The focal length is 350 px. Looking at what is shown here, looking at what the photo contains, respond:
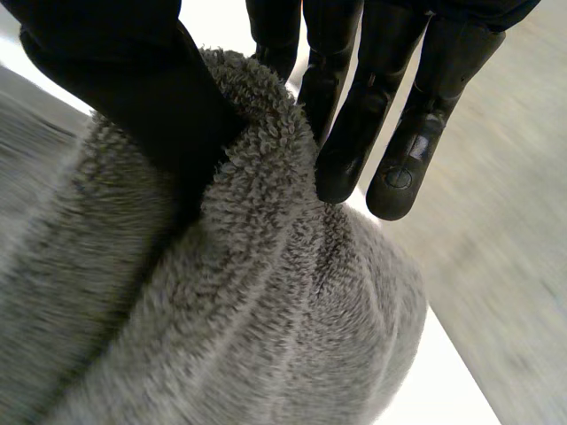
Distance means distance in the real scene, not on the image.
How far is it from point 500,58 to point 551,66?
0.080 m

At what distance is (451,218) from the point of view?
0.622m

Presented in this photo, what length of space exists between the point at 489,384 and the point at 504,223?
0.840 feet

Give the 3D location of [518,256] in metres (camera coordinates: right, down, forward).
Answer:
(0.378, 0.074, 0.548)

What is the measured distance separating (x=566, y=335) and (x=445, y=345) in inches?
6.38

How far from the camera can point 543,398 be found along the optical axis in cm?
49.8

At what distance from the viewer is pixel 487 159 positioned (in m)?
0.603

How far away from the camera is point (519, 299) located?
21.12 inches

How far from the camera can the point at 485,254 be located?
22.74 inches

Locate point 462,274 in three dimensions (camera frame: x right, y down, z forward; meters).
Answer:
(0.311, 0.111, 0.595)

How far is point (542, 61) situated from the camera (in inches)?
22.80

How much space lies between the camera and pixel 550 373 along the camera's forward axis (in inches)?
19.60

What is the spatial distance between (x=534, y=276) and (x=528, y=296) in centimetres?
3.1

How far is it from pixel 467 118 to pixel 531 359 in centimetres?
41.1

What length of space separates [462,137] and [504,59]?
0.497 feet

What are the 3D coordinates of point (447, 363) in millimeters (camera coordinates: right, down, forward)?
(251, 231, 519)

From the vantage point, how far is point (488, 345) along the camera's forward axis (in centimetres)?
55.0

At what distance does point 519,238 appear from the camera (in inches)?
21.76
